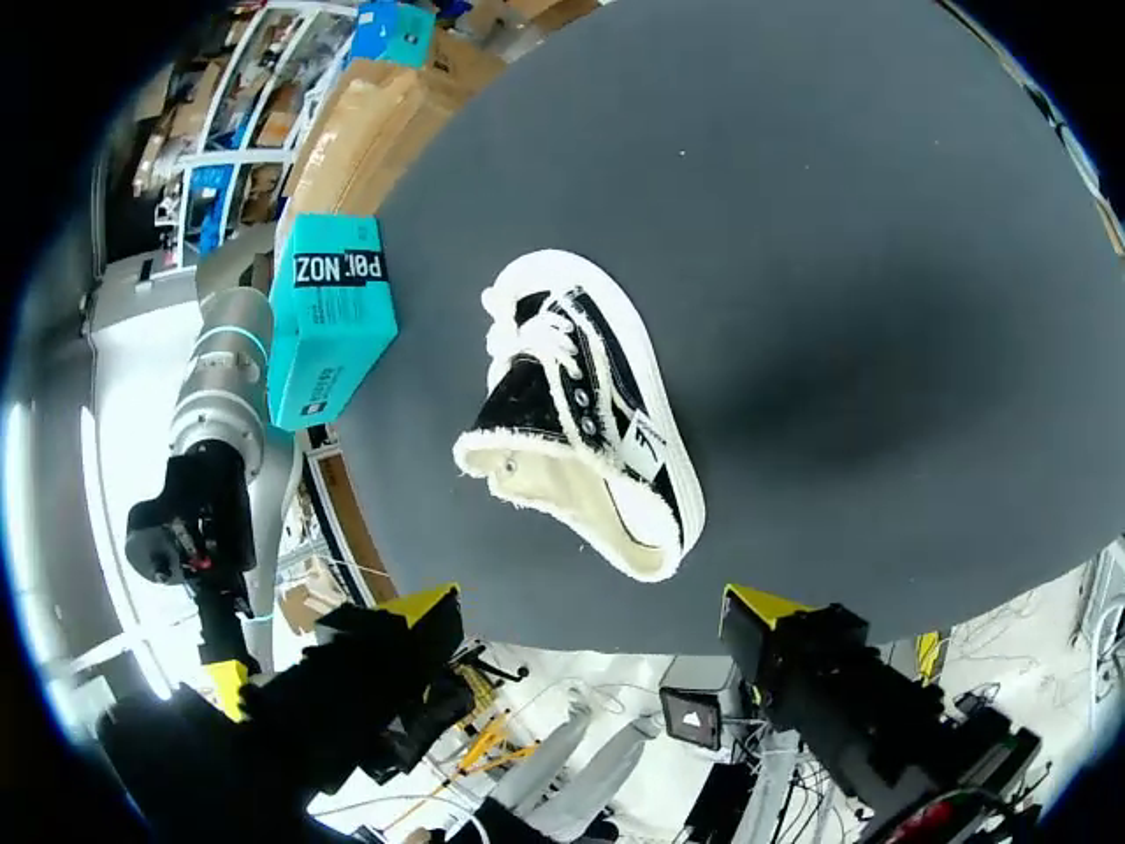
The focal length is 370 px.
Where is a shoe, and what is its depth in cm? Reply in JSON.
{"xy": [580, 414], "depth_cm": 20.3}
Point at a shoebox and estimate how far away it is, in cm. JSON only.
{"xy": [336, 317], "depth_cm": 36.2}
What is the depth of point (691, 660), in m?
1.004
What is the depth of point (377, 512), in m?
0.617
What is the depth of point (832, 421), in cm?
20.3
